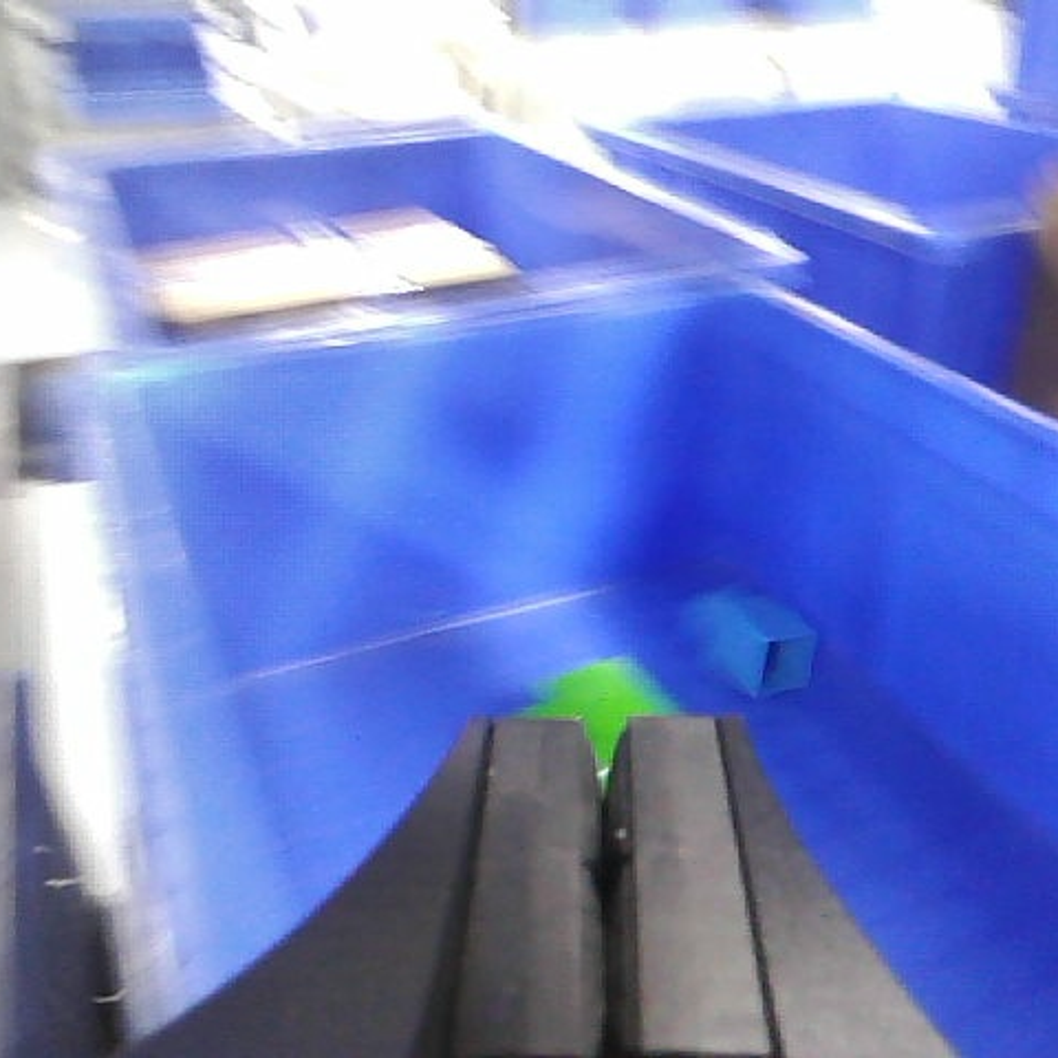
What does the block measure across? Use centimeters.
4.8 cm.

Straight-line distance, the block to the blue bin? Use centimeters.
10.8 cm.

